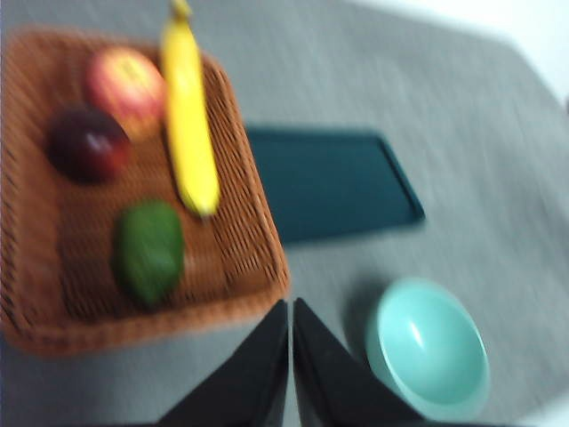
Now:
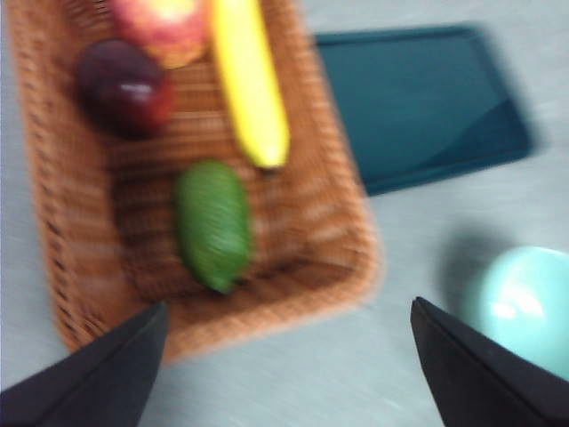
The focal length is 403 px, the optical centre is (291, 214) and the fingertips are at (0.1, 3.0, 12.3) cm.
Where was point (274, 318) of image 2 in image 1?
[195, 321]
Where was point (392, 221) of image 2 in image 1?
[310, 269]
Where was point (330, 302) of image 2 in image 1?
[244, 309]
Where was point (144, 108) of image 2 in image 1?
[103, 156]
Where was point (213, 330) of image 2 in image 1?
[141, 325]
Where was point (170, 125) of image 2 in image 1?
[123, 176]
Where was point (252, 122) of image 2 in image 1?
[192, 174]
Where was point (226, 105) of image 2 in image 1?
[172, 166]
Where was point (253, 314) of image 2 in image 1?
[178, 316]
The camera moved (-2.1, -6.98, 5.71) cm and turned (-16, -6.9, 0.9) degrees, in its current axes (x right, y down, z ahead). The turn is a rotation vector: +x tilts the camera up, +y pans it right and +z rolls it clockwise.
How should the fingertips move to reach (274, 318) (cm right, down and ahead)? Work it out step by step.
In image 1: (195, 321)
Lens distortion: small
With the camera's turn undone = (195, 321) rotated by (16, 6.9, -0.9) degrees = (248, 206)
Shift in y = 206 - 318 = -112 px
Pixels from centre = 206 - 214 = -8 px
Depth = (focal length × move down - pixels from centre × move ahead) / shift = (403 × (-6.98) - (-8) × 5.71) / (-112) = (-2812.94 - (-45.68)) / (-112) = -2767.26 / (-112) = 24.7 cm
Right of the camera = (x - centre x) × depth / focal length = (274 - 291) × 24.7 / 403 = -1.0 cm
Down from the camera = (y - centre y) × depth / focal length = (318 - 214) × 24.7 / 403 = 6.4 cm
From the fingertips = (right, down, depth) - fingertips = (-1.0, 6.4, 24.7) - (0.1, 3.0, 12.3) = (-1.1, 3.4, 12.4) cm
Between the fingers? no
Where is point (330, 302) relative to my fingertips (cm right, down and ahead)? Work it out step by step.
In image 1: (244, 309)
Lens distortion: small
With the camera's turn undone = (244, 309) rotated by (16, 6.9, -0.9) degrees = (294, 195)
Shift in y = 195 - 302 = -107 px
Pixels from centre = 195 - 214 = -19 px
Depth = (focal length × move down - pixels from centre × move ahead) / shift = (403 × (-6.98) - (-19) × 5.71) / (-107) = (-2812.94 - (-108.49)) / (-107) = -2704.45 / (-107) = 25.3 cm
Right of the camera = (x - centre x) × depth / focal length = (330 - 291) × 25.3 / 403 = 2.4 cm
Down from the camera = (y - centre y) × depth / focal length = (302 - 214) × 25.3 / 403 = 5.5 cm
From the fingertips = (right, down, depth) - fingertips = (2.4, 5.5, 25.3) - (0.1, 3.0, 12.3) = (2.3, 2.5, 13.0) cm
Between the fingers? no
